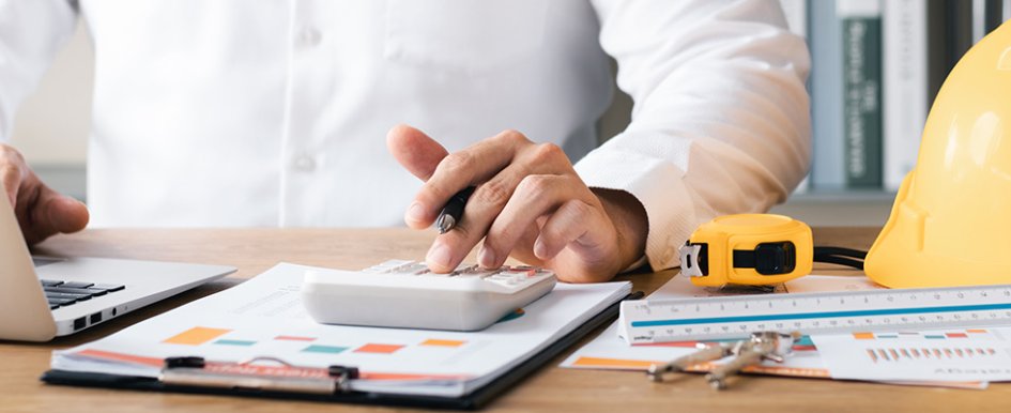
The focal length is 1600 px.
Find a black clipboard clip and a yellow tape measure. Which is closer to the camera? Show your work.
Black clipboard clip: at (257, 376), depth ≈ 81.3 cm
Yellow tape measure: at (748, 250), depth ≈ 101.0 cm
Comparison: 81.3 < 101.0
Closer to the camera: black clipboard clip
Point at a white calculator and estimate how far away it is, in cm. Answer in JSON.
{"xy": [422, 294], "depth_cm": 89.0}
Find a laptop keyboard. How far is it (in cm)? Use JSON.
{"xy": [75, 291], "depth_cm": 101.8}
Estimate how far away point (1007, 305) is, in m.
0.922
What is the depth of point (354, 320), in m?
0.910
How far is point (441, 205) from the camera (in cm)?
102.5
